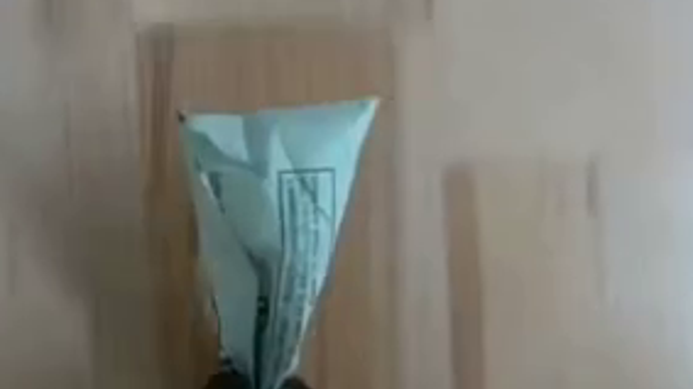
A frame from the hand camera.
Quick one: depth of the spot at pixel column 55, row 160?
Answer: That's 103 mm.
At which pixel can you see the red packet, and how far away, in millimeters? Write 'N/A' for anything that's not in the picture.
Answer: N/A
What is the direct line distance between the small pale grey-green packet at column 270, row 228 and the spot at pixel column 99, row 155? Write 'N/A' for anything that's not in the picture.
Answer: 26 mm or so.
